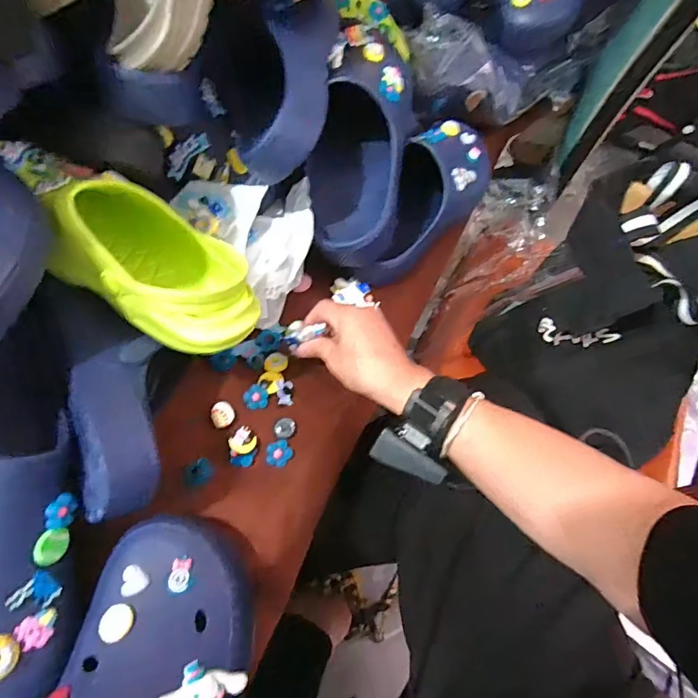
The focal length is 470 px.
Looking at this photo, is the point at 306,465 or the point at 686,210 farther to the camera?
the point at 686,210

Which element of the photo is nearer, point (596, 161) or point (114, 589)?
point (114, 589)

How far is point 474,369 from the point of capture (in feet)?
2.36

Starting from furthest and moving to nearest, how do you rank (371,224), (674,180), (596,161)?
(596,161), (674,180), (371,224)

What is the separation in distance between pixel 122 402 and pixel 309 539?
23.9cm

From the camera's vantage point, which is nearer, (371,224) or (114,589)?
(114,589)

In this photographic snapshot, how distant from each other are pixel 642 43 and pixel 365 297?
0.58m

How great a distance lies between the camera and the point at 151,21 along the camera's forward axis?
0.38 metres

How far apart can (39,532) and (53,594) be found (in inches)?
1.79

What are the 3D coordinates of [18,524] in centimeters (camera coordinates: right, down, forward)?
(-22.4, 11.9, 32.1)

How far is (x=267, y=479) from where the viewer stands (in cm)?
44.8

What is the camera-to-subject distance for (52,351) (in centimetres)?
39.5

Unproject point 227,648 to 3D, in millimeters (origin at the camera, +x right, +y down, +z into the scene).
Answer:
(-87, 216, 339)

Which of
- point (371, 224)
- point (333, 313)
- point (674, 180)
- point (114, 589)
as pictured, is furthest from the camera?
point (674, 180)

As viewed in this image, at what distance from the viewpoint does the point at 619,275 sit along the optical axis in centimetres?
54.5

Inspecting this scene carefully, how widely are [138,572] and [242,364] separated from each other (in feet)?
0.73

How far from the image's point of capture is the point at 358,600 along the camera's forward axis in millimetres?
713

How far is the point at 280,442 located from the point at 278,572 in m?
0.12

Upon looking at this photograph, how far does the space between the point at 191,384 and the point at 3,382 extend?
162mm

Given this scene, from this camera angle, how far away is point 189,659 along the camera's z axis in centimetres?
32.3

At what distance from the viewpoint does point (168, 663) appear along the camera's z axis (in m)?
0.32

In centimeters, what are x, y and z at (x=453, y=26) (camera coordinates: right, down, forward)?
(14.4, -44.7, 65.2)

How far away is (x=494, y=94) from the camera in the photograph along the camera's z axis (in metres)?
0.68
